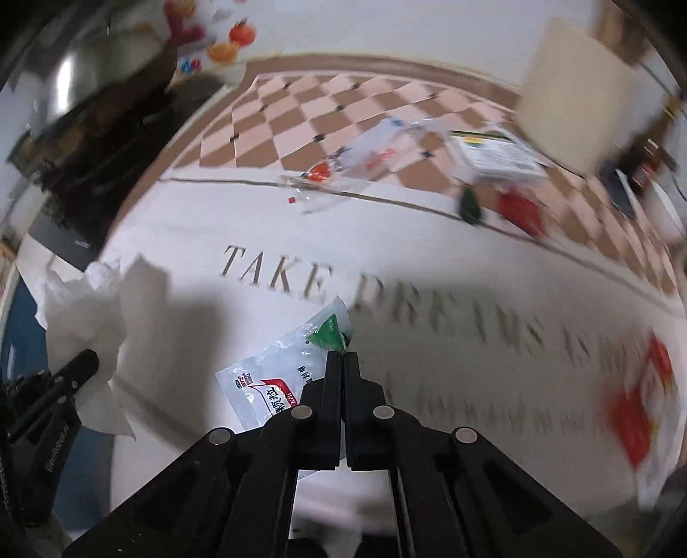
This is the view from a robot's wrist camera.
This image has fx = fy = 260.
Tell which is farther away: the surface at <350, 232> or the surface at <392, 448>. the surface at <350, 232>
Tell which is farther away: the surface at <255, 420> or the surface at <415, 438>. the surface at <255, 420>
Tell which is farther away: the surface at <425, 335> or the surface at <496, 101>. the surface at <496, 101>
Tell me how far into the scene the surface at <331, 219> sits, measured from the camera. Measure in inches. 7.3 inches
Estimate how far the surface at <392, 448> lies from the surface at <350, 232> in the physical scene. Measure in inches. 5.7 inches
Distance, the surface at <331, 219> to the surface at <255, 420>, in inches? 5.5 inches
